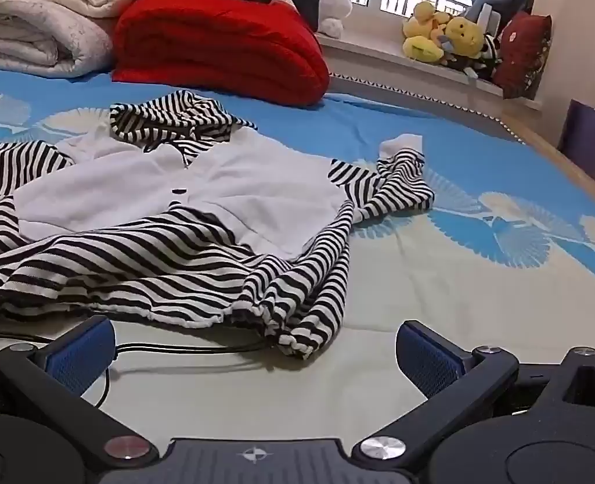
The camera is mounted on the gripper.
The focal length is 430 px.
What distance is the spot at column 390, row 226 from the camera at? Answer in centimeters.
Maybe 69 cm.
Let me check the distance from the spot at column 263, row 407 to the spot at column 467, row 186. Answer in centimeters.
About 75 cm, straight-line.
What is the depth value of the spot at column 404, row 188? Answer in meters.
It's about 0.75 m away.
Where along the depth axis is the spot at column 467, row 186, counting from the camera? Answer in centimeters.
About 92 cm from the camera.
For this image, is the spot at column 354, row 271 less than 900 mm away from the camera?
Yes.
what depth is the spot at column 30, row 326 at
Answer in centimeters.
About 35 cm.
